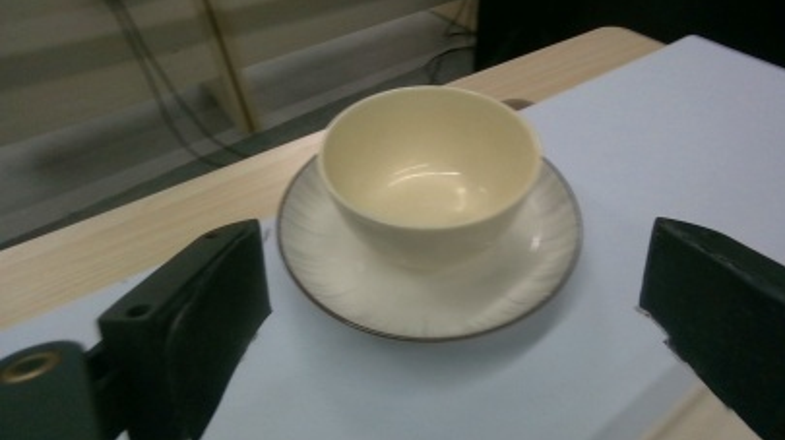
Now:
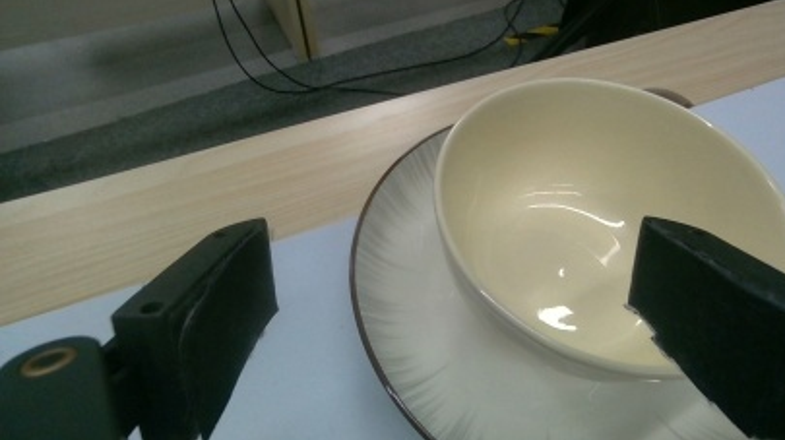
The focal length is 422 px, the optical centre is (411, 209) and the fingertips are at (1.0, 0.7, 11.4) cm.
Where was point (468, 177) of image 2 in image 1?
[347, 165]
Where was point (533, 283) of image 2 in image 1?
[414, 212]
